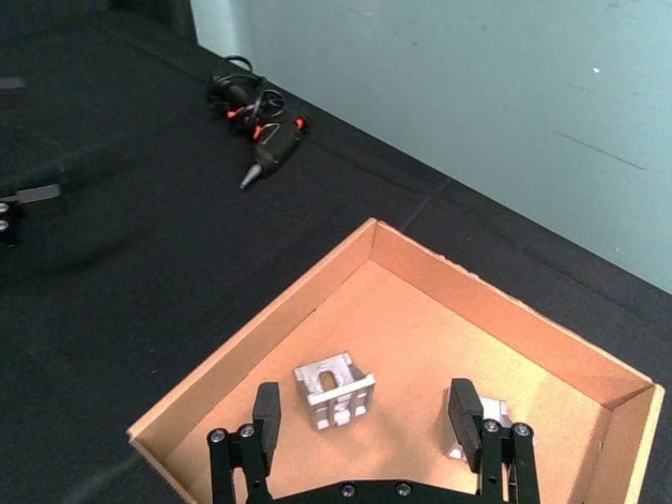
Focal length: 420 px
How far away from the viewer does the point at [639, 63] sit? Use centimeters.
48.6 centimeters
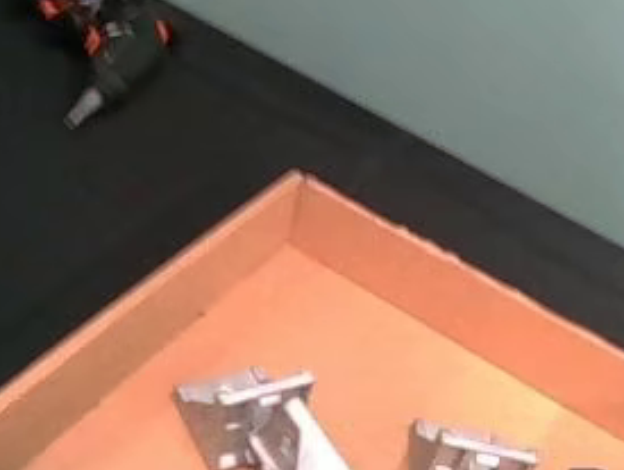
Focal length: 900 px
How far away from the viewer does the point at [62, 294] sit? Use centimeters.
37.7 centimeters
